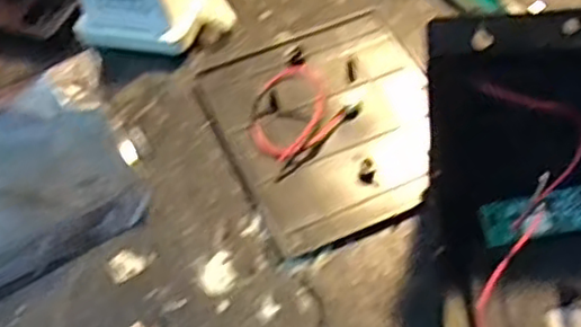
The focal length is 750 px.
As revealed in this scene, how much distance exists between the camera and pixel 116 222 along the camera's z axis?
30.1 cm

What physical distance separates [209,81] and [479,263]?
0.15 m

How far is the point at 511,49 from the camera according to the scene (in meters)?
0.26

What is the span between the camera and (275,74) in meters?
0.34

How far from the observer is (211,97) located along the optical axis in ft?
1.11

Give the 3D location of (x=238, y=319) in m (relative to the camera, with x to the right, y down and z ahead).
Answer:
(-0.020, 0.058, 0.275)

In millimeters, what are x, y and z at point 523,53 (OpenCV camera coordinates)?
(79, -37, 257)

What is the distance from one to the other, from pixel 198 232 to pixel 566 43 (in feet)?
0.50

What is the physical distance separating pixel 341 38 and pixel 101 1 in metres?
0.11

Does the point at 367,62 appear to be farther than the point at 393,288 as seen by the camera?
Yes

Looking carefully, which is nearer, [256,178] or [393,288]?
[393,288]

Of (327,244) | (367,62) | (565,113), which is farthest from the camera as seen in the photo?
(367,62)

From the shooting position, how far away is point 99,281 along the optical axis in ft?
0.95

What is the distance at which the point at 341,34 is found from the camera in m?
0.35

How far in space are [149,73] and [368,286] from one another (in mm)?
150

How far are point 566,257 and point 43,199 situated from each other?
0.690 ft

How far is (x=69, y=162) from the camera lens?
308 millimetres

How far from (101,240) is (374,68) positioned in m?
0.14

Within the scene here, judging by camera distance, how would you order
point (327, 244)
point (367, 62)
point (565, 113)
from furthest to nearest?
point (367, 62), point (327, 244), point (565, 113)

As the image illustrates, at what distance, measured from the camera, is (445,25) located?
0.25 m

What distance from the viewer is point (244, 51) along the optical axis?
0.36m

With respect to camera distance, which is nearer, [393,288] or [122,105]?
[393,288]

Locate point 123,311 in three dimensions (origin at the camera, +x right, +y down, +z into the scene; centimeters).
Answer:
(-6.4, 5.7, 28.2)
